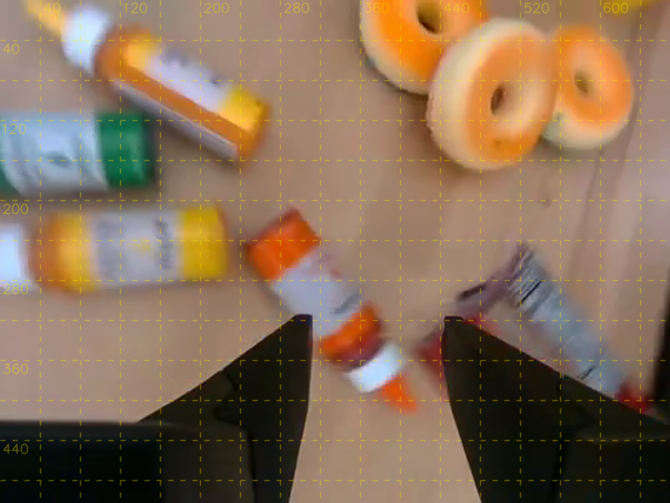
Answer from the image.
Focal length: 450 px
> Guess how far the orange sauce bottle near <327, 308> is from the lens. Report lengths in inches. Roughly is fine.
9
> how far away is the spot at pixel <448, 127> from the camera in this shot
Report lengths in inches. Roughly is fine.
10
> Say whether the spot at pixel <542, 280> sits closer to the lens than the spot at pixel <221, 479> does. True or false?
false
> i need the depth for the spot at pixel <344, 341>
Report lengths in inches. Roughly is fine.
8
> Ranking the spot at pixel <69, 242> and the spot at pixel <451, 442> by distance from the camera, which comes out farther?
spot at pixel <451, 442>
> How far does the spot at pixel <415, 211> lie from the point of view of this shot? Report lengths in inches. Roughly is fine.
11
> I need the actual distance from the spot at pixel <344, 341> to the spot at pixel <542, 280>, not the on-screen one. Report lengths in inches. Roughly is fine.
6
